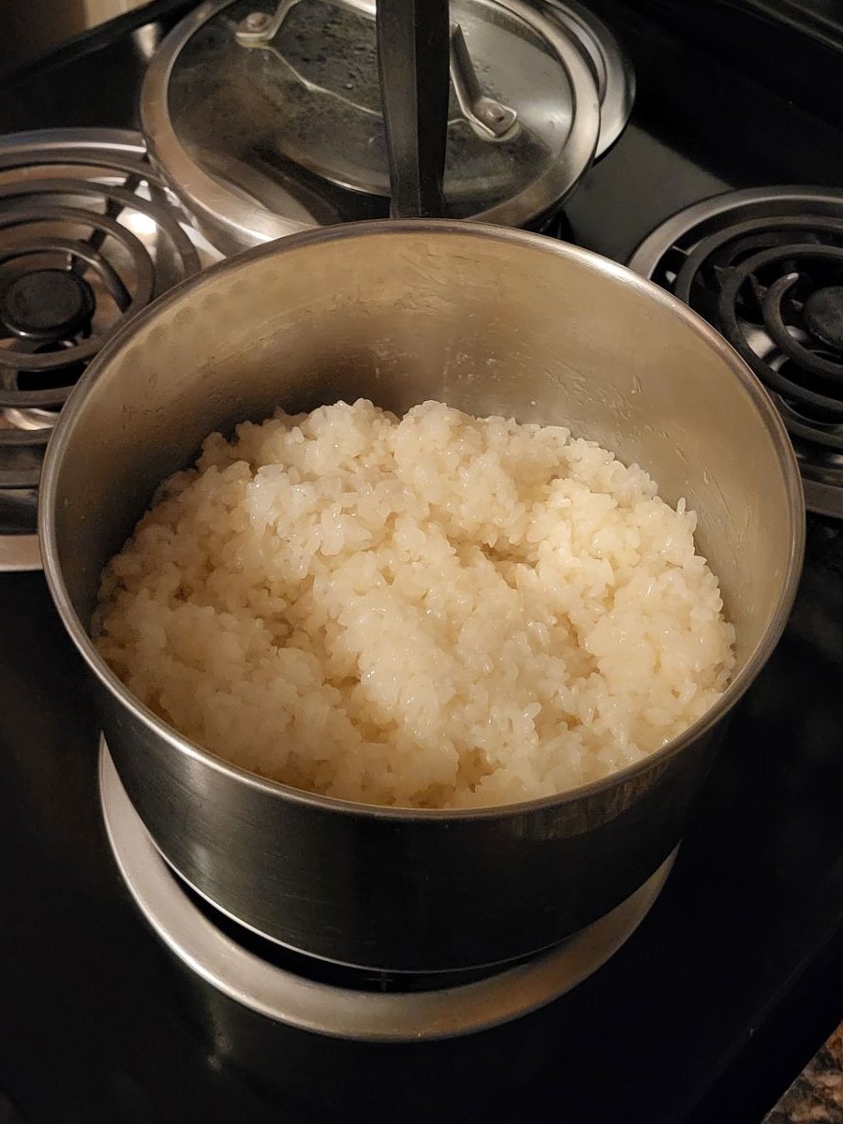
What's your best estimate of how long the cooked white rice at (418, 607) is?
18.7 cm or so.
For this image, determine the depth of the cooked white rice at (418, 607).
Close to 47.9 cm.
